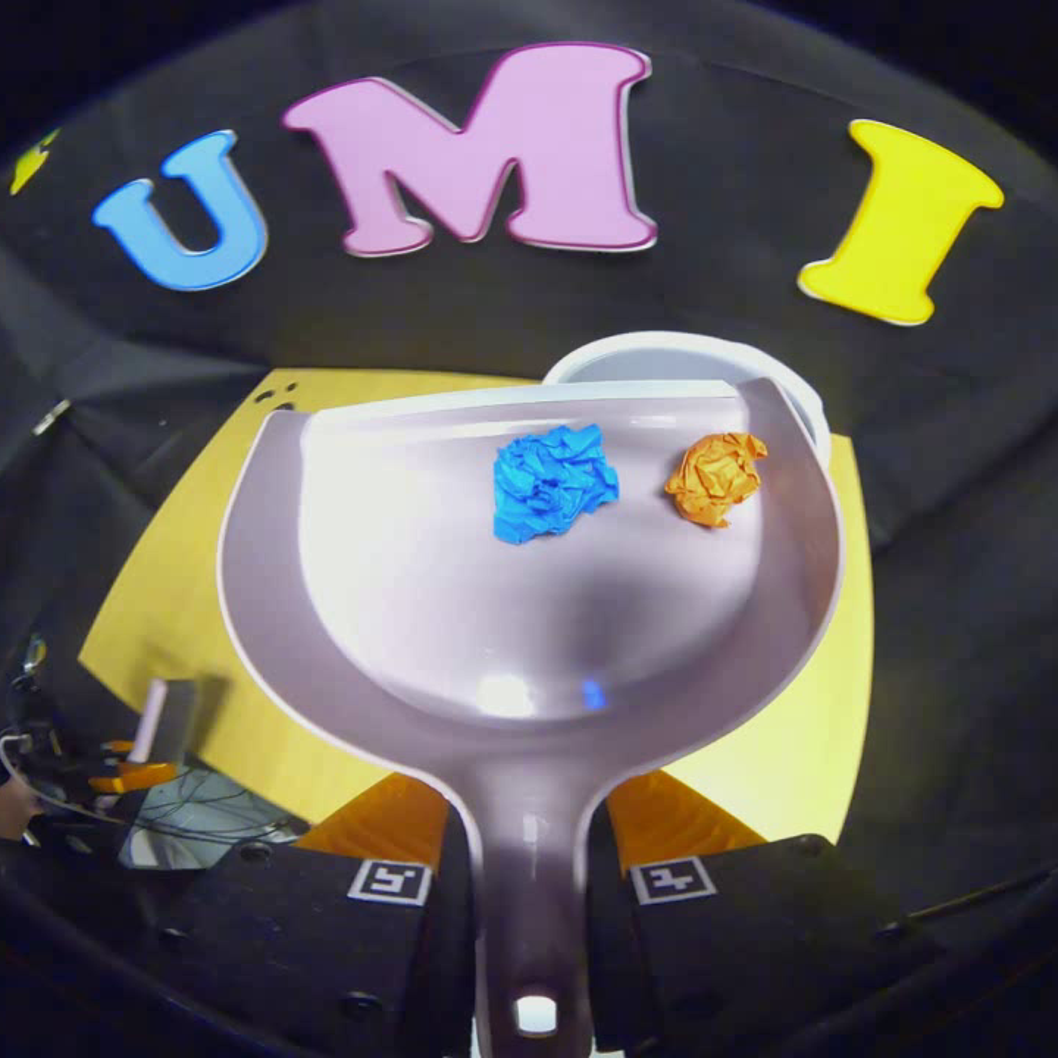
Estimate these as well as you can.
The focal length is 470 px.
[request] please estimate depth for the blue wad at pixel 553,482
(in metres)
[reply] 0.167 metres
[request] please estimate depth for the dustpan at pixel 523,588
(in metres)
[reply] 0.162 metres
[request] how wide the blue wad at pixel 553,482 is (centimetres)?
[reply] 4.4 centimetres
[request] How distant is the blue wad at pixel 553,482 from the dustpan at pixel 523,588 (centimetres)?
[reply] 4.4 centimetres
